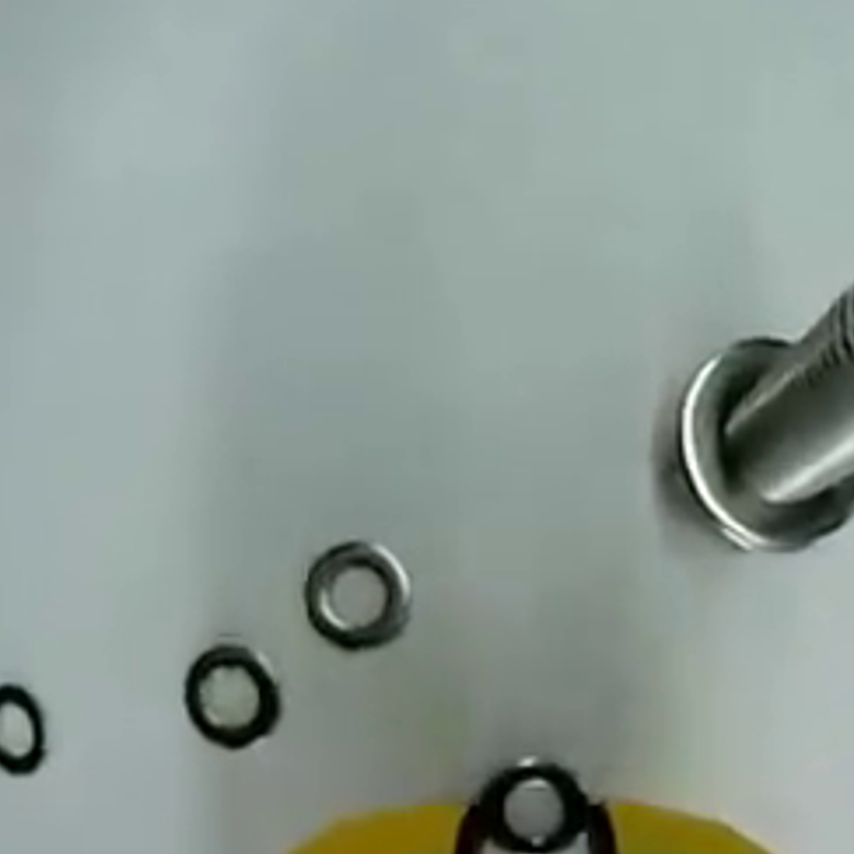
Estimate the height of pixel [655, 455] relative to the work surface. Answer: 0.0 cm.
